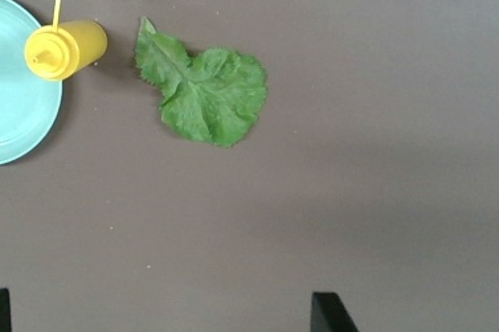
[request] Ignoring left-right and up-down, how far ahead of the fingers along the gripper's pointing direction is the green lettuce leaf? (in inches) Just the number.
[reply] 16.5
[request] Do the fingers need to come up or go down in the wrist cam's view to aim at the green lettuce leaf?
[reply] up
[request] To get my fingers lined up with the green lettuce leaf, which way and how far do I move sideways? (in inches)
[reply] 1.3 to the right
